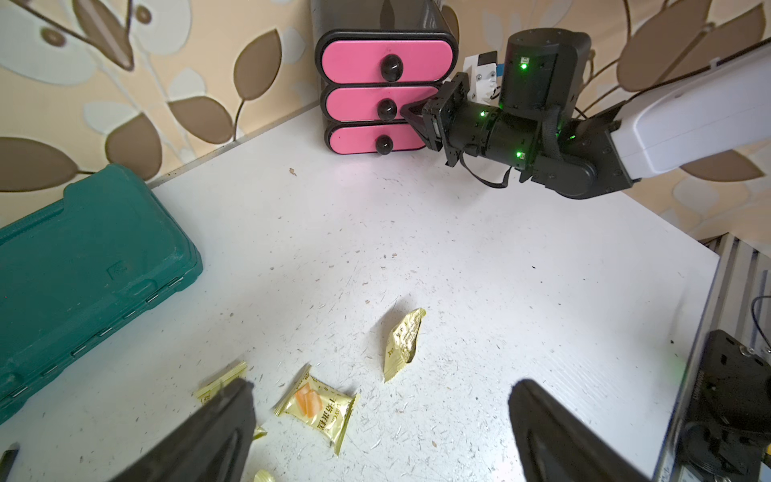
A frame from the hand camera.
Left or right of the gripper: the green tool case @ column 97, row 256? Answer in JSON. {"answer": "left"}
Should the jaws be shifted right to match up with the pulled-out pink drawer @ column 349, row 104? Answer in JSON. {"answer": false}
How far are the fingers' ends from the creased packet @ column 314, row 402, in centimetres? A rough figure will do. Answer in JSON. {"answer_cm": 23}
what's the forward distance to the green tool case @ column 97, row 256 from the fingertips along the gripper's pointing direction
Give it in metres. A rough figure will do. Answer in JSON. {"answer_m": 0.20}
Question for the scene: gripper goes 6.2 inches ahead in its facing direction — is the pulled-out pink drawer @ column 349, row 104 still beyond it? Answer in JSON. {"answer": true}
